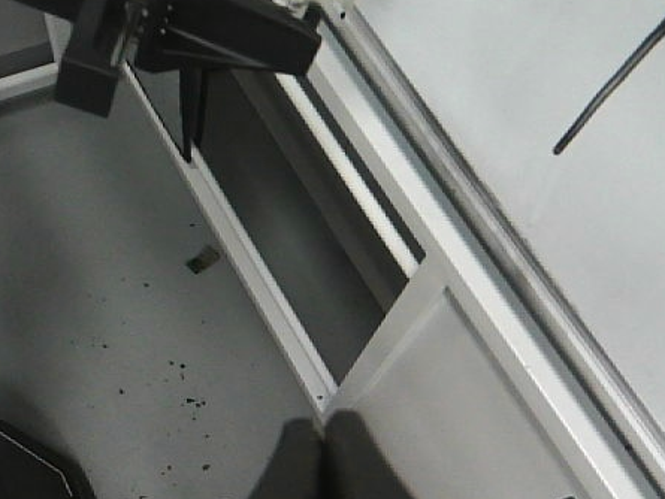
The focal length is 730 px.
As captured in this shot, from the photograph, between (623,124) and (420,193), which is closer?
(623,124)

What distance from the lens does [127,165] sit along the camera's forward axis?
1.26 metres

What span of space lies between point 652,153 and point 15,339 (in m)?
1.03

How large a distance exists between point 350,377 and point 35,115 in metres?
0.93

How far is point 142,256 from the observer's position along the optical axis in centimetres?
119.0

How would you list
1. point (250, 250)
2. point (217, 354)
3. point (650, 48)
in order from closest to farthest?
1. point (650, 48)
2. point (250, 250)
3. point (217, 354)

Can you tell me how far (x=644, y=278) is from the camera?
0.27 metres

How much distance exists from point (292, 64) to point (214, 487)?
85.3 cm

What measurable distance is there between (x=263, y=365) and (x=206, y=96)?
564 millimetres

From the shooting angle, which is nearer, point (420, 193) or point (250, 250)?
point (420, 193)

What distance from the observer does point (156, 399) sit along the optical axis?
108.5 centimetres

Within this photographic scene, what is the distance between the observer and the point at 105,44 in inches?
9.99

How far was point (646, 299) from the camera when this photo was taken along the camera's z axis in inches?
10.66

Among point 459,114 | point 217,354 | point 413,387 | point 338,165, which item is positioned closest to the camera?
point 459,114

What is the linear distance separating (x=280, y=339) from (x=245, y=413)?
432 millimetres

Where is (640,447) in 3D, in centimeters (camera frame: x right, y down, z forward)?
(12.7, 8.2, 30.3)

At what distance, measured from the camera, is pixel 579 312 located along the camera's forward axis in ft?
1.01

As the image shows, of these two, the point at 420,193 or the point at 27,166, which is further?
the point at 27,166

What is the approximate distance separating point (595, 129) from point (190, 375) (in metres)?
0.94

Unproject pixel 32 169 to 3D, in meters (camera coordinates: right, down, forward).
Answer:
(-0.499, -0.132, 1.224)

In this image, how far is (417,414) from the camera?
0.51 m

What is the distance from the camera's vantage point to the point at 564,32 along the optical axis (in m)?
0.26

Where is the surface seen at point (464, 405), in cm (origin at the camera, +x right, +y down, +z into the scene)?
(8.1, 9.6, 44.8)
